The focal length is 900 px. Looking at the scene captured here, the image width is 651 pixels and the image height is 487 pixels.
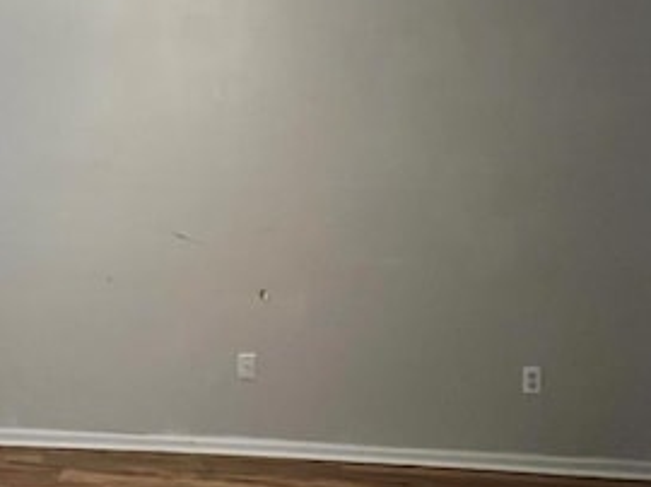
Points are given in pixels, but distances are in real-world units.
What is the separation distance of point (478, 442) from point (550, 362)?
46 centimetres

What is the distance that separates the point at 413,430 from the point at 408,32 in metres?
1.70

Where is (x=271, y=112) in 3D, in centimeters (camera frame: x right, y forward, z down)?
(-24, 391, -57)

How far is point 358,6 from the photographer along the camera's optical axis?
153 inches

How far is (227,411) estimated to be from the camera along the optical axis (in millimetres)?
4083

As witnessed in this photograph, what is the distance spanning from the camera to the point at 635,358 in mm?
4062

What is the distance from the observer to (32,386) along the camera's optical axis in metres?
4.02

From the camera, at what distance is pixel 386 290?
4021 millimetres

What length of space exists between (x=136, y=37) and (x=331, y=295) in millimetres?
1414

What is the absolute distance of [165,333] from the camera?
4023 mm

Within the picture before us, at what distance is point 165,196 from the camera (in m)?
3.94

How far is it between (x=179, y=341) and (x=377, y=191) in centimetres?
109

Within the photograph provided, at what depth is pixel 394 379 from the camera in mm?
4077

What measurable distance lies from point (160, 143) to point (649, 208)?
2029mm

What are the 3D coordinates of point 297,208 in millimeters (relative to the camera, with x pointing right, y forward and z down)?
(-129, 3976, -155)

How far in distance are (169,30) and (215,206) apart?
2.62ft

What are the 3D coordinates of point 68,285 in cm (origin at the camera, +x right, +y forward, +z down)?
(-115, 397, 19)

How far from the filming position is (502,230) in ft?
13.1
